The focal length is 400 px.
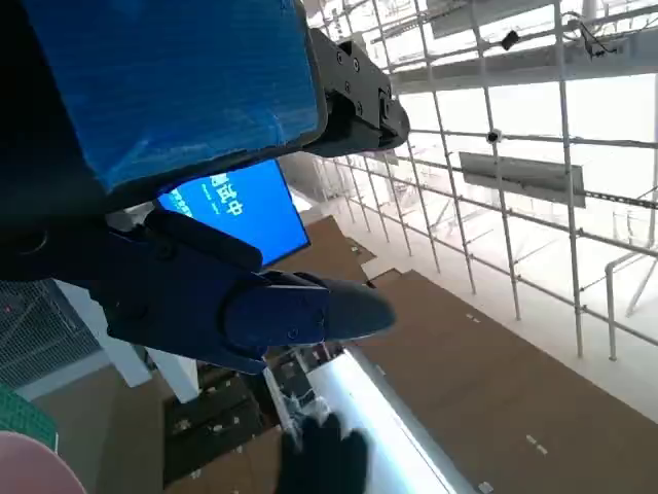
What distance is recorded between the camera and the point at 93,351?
4.010ft

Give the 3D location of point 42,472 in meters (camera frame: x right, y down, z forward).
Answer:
(-0.213, 0.167, 0.299)

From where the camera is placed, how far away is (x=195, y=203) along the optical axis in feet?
3.918

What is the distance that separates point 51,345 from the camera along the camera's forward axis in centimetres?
118.4

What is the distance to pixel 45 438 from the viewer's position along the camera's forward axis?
1.580 ft

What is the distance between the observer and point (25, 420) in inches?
18.10

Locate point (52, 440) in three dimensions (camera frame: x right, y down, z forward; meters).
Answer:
(-0.340, 0.237, 0.494)

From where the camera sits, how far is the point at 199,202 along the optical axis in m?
1.198

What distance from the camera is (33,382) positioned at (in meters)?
1.160

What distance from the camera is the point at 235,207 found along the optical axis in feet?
4.112

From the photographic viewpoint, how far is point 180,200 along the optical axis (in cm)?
117.2
